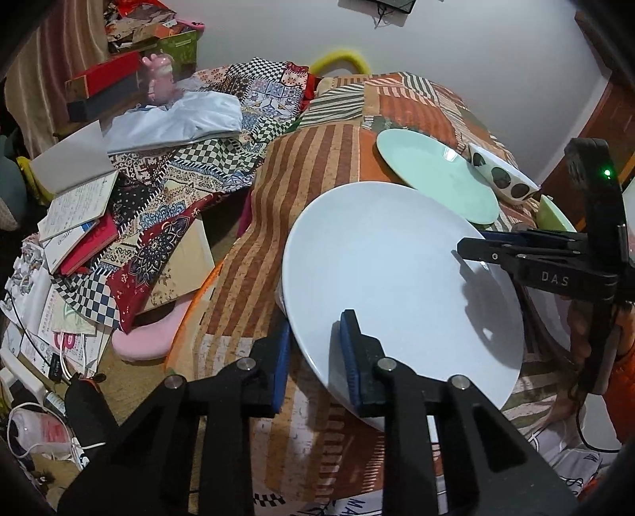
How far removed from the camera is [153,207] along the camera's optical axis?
1.341 ft

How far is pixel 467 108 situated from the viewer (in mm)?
615

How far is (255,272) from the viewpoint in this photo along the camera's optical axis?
0.626 feet

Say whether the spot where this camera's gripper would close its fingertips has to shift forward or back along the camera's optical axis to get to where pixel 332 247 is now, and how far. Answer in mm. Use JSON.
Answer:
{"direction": "forward", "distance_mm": 22}

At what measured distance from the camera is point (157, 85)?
1.797 ft

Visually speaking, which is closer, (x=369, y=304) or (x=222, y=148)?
(x=369, y=304)

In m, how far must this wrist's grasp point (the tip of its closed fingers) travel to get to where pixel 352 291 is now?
0.03

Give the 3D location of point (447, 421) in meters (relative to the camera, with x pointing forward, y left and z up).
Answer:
(0.058, -0.043, -0.054)

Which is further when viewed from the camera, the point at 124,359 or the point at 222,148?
the point at 222,148

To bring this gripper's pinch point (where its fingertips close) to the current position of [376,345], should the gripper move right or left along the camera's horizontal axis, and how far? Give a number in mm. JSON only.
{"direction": "right", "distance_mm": 24}

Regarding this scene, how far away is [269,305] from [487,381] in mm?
158

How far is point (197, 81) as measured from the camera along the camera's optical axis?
0.69 m

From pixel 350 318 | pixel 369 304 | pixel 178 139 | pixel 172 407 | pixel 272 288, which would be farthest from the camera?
pixel 178 139

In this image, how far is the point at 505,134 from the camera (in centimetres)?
138.1

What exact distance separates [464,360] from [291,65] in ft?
3.58

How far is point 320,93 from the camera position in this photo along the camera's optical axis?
742 mm

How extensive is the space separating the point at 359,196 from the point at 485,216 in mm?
177

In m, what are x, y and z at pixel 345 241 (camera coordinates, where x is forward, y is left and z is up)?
(0.160, -0.018, 0.010)

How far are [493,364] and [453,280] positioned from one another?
0.244ft

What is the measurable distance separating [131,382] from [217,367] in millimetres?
257

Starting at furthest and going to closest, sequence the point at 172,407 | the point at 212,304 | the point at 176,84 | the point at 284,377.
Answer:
the point at 176,84
the point at 212,304
the point at 284,377
the point at 172,407

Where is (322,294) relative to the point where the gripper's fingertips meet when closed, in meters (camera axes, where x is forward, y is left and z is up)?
(0.000, -0.002, 0.014)

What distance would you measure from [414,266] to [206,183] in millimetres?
441

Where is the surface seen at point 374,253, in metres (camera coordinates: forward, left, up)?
(0.165, -0.039, 0.002)

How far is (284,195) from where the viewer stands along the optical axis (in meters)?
0.22

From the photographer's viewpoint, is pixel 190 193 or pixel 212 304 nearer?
pixel 212 304

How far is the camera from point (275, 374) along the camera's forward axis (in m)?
0.08
